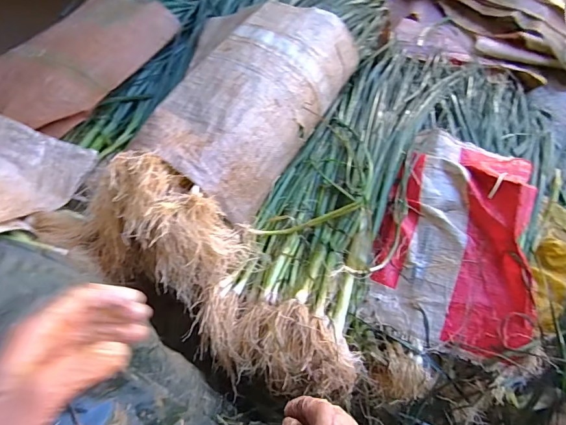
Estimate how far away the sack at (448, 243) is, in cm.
63.0
